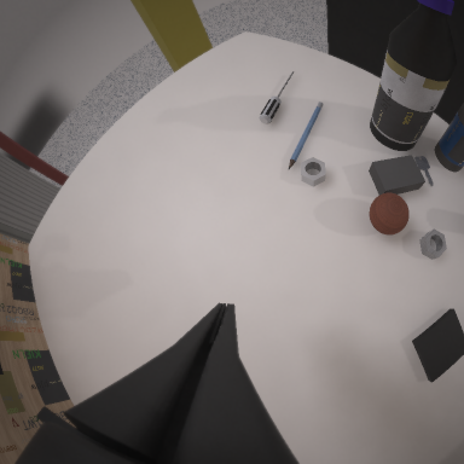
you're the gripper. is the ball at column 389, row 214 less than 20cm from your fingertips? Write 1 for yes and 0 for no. 1
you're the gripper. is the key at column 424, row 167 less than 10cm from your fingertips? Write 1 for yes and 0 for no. 0
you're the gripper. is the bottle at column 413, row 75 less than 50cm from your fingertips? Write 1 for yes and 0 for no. 1
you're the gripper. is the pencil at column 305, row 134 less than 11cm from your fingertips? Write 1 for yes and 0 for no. 0
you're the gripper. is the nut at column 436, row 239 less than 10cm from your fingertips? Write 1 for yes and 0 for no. 0
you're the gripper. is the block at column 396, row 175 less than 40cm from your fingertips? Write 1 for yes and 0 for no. 1
